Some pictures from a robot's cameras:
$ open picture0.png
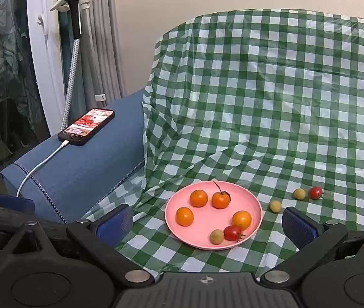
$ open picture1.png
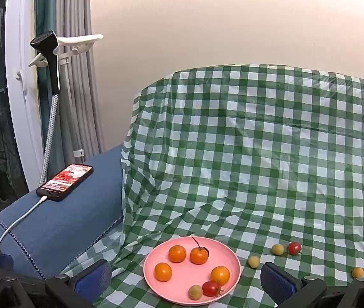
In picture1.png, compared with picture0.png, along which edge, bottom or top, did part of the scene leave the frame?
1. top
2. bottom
2
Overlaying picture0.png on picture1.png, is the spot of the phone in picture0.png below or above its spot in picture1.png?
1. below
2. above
2
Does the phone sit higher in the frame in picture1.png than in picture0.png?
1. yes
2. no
2
